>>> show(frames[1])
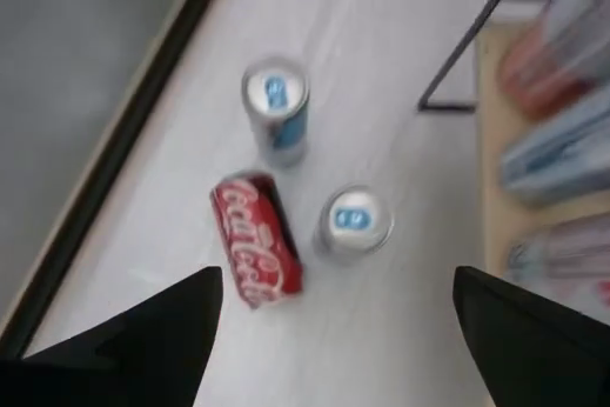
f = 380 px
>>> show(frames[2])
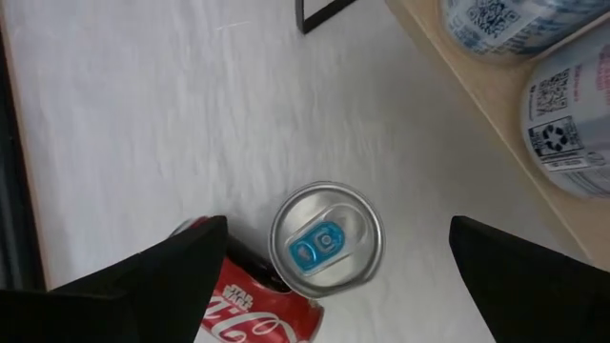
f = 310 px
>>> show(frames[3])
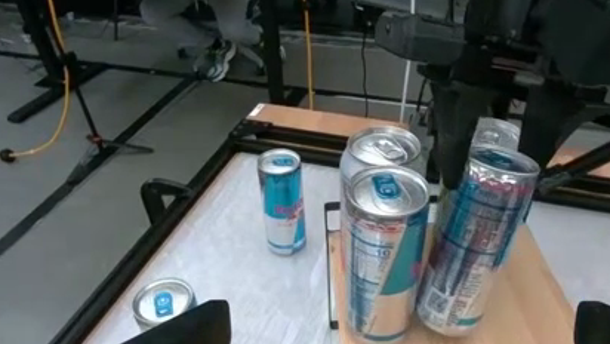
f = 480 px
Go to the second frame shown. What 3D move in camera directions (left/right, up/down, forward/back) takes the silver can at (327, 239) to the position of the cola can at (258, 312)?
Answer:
Left 41 mm, down 62 mm, forward 64 mm.
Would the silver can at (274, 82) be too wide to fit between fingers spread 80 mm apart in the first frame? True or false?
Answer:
False.
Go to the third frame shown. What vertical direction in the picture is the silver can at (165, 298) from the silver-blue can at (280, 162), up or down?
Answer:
Down.
